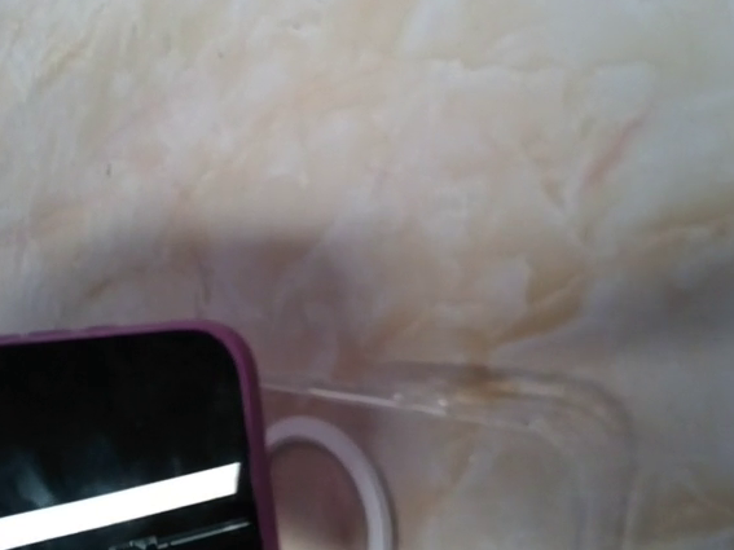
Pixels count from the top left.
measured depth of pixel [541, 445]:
0.126m
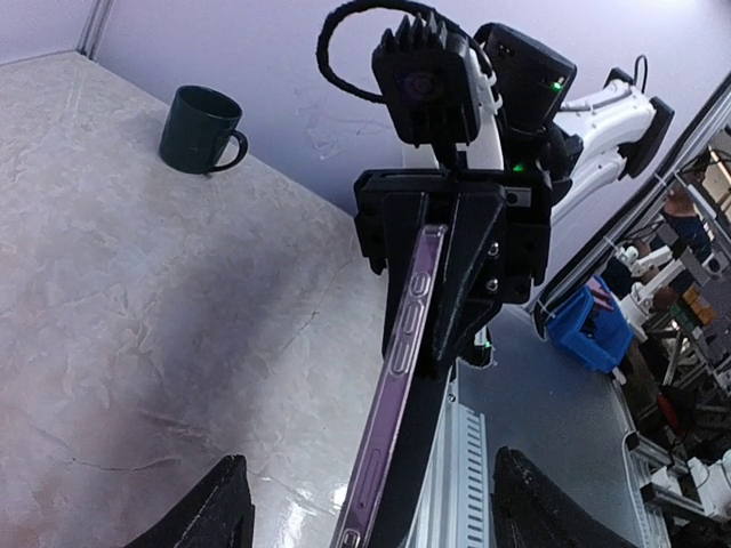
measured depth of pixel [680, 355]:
2.904m
